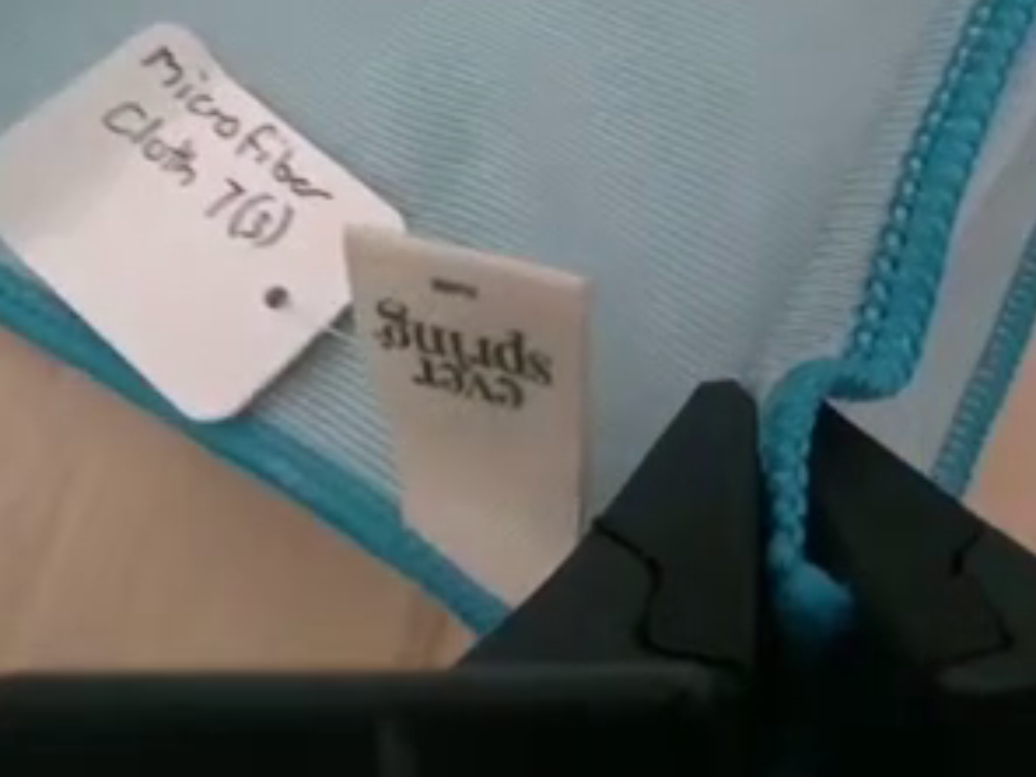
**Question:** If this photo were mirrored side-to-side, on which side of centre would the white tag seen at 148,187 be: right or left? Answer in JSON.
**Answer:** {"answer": "right"}

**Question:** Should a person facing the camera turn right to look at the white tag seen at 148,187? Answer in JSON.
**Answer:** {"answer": "yes"}

